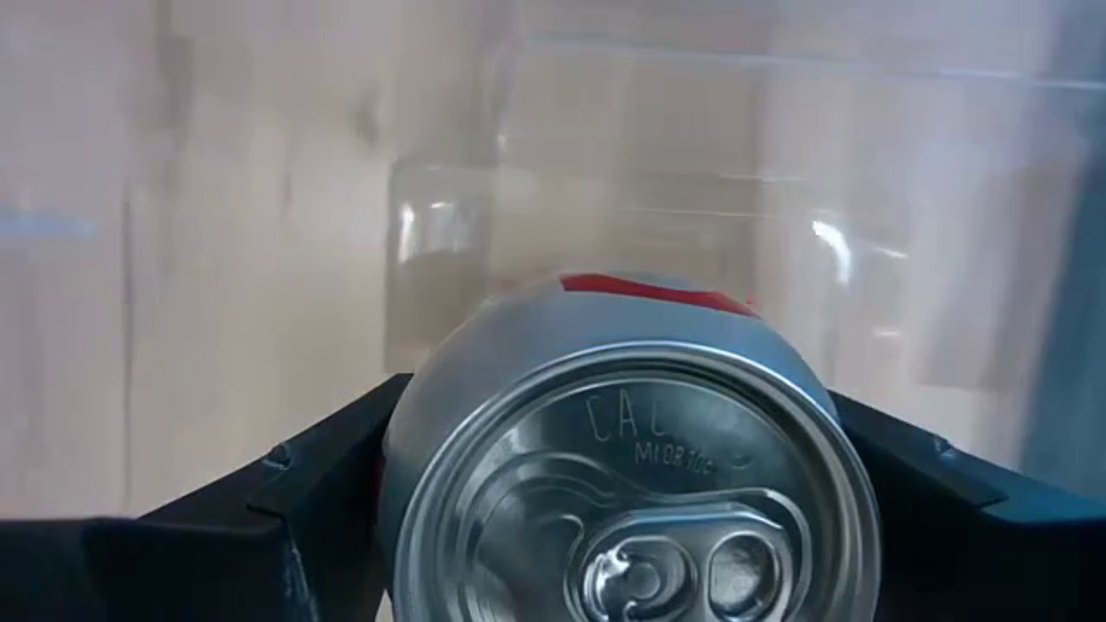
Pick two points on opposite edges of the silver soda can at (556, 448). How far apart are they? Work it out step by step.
Actual span ~ 6.3 cm
Endpoints: (386, 448), (851, 448)
Span in the image = 851 - 386 = 465 px
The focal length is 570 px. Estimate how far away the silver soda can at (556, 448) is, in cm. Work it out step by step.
Distance = focal length * actual span / span in the image = 570 * 6.3 / 465 = 7.7 cm
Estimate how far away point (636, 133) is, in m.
0.213
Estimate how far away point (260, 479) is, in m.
0.067
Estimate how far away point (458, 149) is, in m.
0.209
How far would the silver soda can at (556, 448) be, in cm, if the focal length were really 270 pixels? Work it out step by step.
Distance = focal length * actual span / span in the image = 270 * 6.3 / 465 = 3.7 cm
